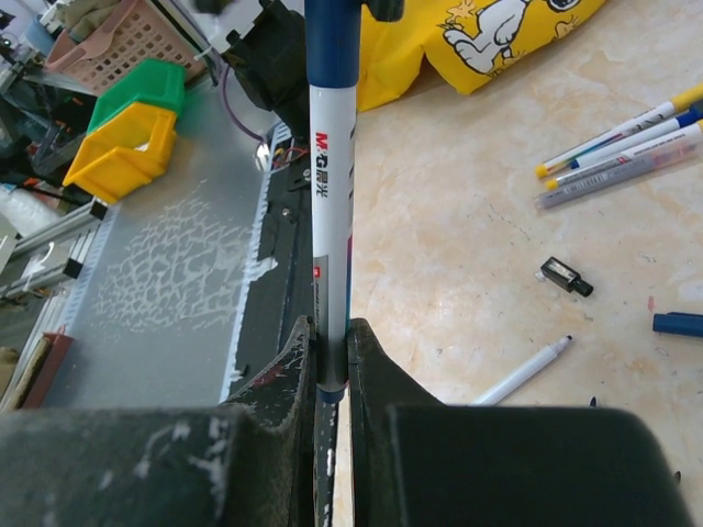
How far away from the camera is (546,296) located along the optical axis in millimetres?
296

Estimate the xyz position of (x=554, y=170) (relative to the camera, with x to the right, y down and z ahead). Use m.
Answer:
(0.158, -0.075, 0.334)

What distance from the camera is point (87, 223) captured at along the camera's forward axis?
30.42 inches

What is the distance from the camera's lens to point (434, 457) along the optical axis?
0.032 meters

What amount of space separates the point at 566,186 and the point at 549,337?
0.115 metres

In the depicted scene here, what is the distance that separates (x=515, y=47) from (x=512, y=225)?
173mm

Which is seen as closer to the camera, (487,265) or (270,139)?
(487,265)

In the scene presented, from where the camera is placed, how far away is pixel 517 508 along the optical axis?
0.030 m

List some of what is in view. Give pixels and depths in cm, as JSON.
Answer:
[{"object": "black cap", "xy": [566, 276], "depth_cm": 28.4}, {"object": "pen", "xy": [332, 187], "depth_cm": 10.2}, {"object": "blue cap", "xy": [678, 324], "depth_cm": 23.9}]

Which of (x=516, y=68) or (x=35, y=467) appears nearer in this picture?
(x=35, y=467)

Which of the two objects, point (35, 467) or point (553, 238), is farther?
point (553, 238)

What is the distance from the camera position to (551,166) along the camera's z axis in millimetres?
332

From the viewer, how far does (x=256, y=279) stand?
0.458 metres

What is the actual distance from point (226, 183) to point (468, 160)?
0.341 m

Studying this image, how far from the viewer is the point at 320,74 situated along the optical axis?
0.088 meters

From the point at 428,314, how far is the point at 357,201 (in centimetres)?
15.9

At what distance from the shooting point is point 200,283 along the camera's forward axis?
19.96 inches

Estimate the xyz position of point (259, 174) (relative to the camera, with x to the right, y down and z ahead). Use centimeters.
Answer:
(-11.9, -12.1, 55.8)
